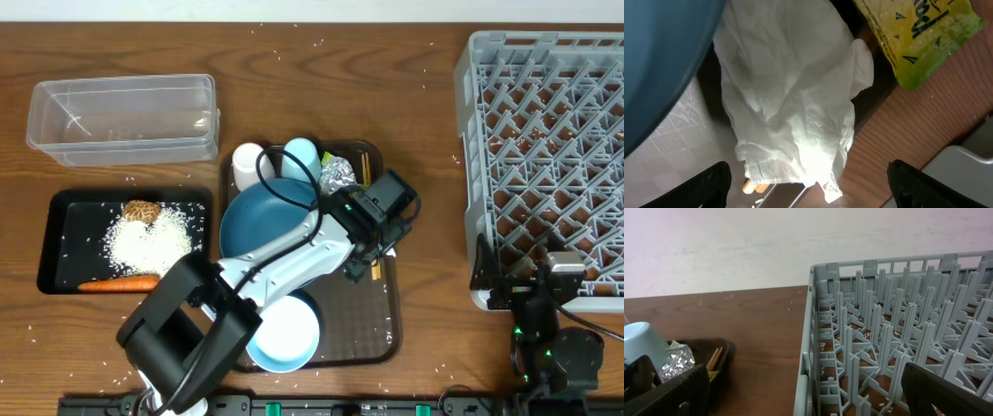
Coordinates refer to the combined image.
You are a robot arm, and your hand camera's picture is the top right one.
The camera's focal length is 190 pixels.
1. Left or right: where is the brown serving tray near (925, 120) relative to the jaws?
Confirmed: right.
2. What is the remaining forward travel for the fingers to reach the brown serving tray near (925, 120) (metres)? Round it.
The brown serving tray near (925, 120): 0.07 m.
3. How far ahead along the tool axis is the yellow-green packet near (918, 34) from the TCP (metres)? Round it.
The yellow-green packet near (918, 34) is 0.03 m ahead.
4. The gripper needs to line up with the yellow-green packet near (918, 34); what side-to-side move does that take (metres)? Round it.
0.06 m right, more or less.
